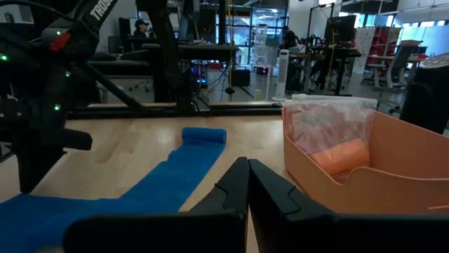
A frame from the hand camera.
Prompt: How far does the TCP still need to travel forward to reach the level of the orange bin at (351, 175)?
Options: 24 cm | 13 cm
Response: 13 cm

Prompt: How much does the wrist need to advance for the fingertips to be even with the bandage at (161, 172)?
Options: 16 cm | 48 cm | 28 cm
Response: 28 cm

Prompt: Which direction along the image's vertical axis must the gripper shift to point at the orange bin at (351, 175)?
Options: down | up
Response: down

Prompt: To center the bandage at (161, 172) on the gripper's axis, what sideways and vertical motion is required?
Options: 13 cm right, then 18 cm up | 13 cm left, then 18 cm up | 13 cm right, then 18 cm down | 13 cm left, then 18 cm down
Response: 13 cm left, then 18 cm down

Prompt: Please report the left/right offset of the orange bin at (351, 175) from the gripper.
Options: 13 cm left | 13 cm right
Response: 13 cm right

